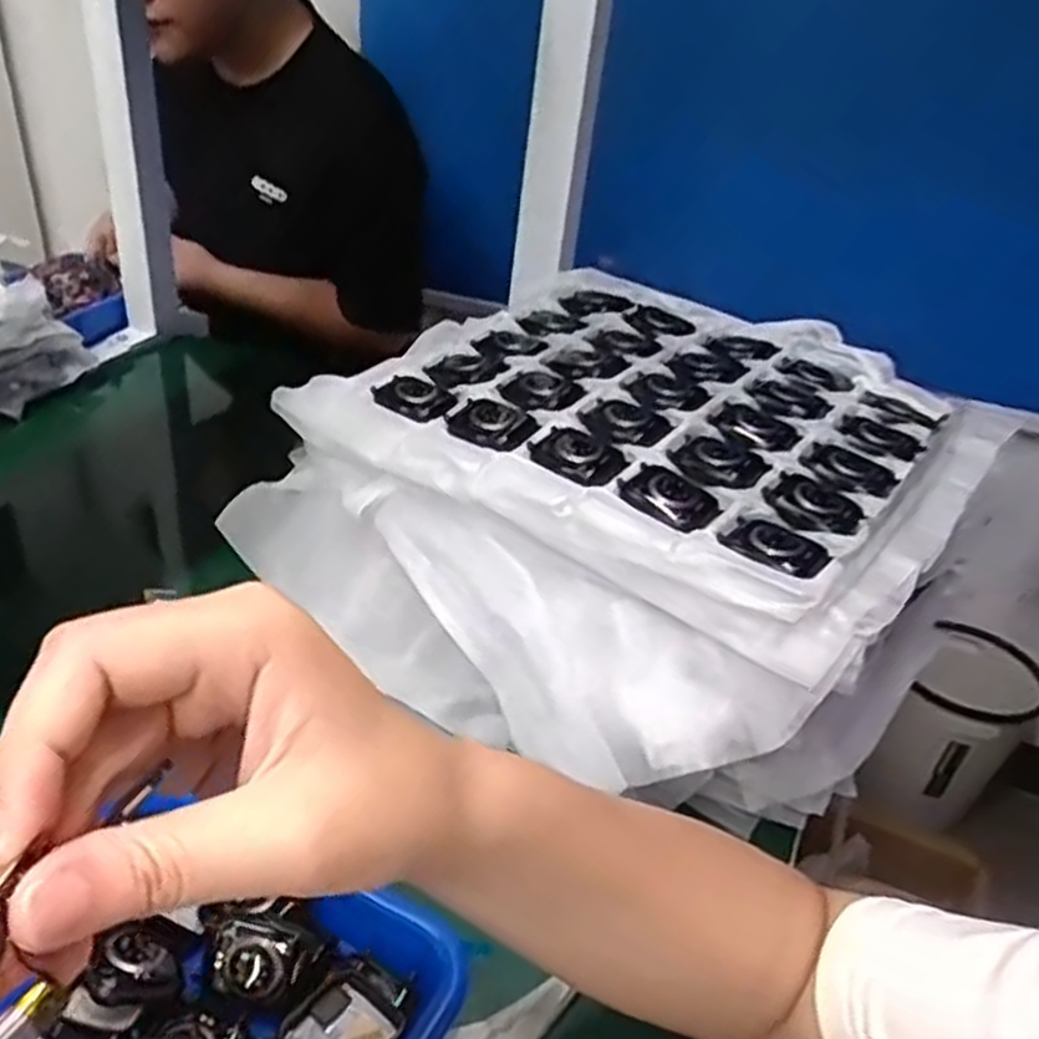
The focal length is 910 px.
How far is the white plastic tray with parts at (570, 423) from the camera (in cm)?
52.6
